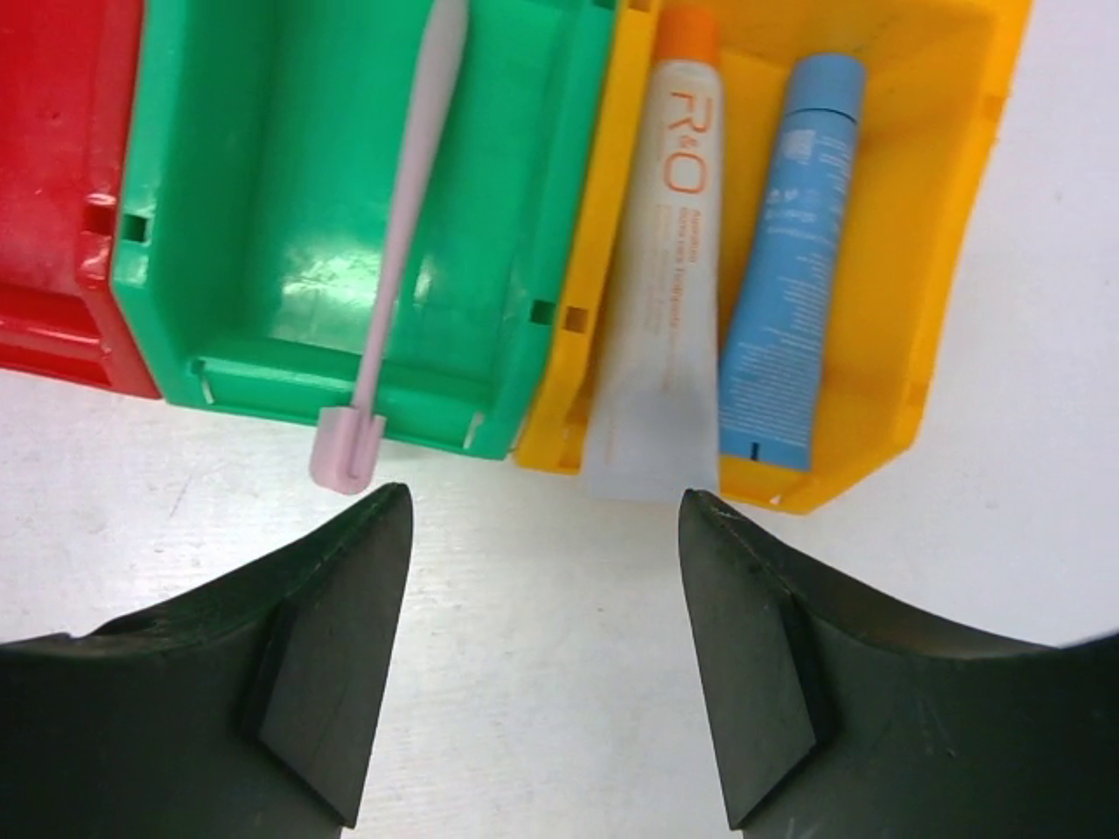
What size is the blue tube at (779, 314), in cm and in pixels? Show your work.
Real span ≈ 14.4 cm
Opposite edges: (759, 460), (817, 57)
Span in the image = √((817 − 759)² + (460 − 57)²) = 407 px
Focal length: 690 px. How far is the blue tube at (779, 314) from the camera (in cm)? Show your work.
Depth = focal length × real span / span in the image = 690 × 14.4 / 407 = 24.4 cm
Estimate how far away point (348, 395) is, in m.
0.225
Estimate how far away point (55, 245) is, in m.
0.244
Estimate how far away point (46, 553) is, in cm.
26.5
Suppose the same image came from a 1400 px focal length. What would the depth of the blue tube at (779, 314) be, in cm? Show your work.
Depth = focal length × real span / span in the image = 1400 × 14.4 / 407 = 49.5 cm
